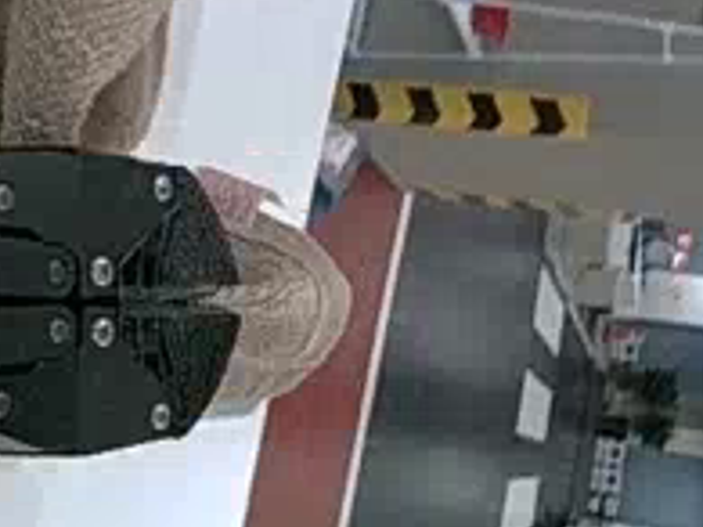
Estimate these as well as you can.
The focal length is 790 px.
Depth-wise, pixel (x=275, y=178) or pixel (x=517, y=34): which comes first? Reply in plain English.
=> The nearer one is pixel (x=275, y=178).
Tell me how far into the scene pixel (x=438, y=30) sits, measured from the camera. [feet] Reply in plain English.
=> I'd say 7.9 ft.
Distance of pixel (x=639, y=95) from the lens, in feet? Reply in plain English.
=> About 7.1 ft from the camera.
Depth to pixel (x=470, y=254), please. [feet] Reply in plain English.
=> 14.7 ft, roughly.
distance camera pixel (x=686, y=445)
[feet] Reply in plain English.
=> I'd estimate 44.7 ft.
